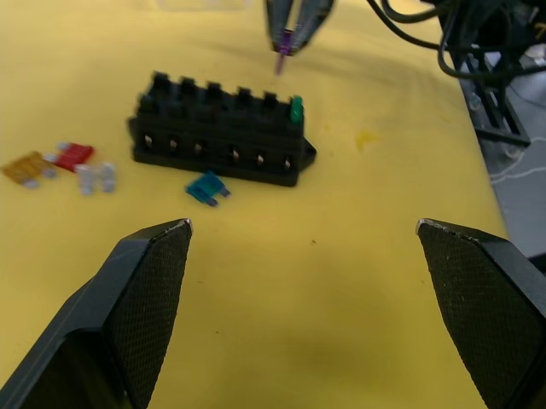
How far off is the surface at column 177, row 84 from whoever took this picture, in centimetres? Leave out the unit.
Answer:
18.9
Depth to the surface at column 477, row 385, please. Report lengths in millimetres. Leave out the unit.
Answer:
73
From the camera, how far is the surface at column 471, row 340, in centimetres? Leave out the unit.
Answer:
7.6
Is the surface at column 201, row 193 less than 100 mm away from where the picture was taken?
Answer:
no
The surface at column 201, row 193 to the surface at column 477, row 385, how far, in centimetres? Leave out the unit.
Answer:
14.0
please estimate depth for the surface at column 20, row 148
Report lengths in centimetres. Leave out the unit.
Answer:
17.7
